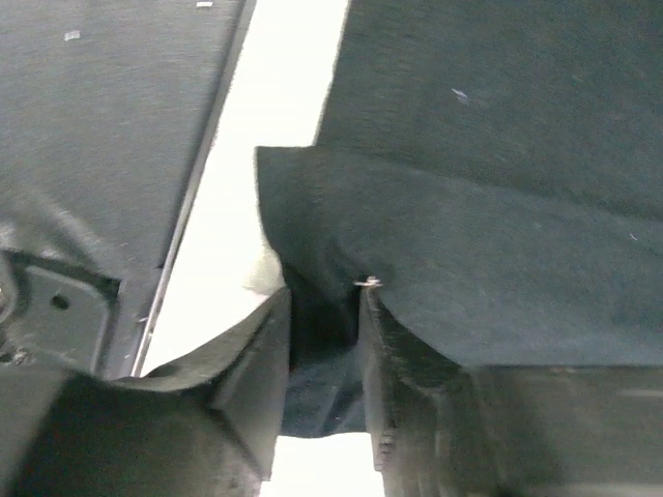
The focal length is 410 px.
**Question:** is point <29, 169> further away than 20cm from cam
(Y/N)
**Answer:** N

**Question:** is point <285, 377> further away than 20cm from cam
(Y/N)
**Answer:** N

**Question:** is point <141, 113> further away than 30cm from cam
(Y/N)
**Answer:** N

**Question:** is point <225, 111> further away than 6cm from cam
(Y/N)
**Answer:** Y

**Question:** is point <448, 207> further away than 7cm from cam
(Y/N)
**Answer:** Y

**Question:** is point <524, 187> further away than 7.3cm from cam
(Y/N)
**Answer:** Y

